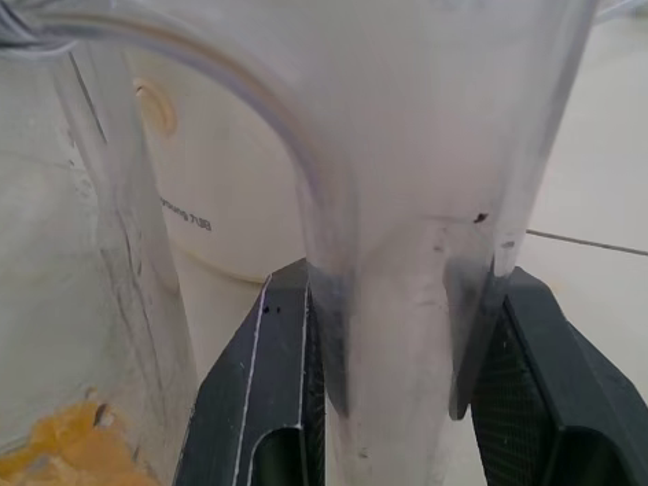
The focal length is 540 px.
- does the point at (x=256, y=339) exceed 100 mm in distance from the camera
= No.
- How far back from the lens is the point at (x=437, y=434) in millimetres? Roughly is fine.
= 90
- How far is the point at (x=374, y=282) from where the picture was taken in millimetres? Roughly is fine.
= 69
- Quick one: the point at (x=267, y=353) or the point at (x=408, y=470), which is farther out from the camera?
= point at (x=408, y=470)
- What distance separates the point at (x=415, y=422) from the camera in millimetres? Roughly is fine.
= 85
